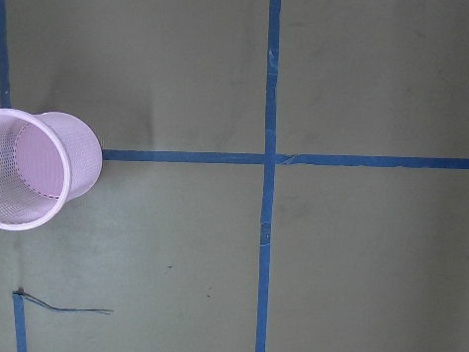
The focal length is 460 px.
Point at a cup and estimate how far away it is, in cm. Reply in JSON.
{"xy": [22, 168], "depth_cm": 43.0}
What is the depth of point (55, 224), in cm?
44.6
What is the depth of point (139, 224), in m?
0.447
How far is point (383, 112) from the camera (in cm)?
42.5
